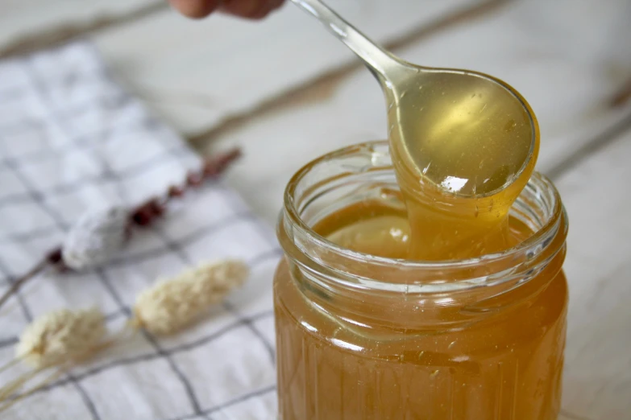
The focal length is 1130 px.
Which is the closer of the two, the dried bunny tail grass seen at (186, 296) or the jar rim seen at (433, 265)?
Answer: The jar rim
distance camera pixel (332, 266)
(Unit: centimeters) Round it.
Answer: Approximately 27 cm
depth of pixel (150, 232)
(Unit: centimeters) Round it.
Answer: Approximately 42 cm
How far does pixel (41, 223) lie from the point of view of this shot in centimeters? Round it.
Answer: Approximately 43 cm
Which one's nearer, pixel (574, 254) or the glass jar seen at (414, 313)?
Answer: The glass jar seen at (414, 313)
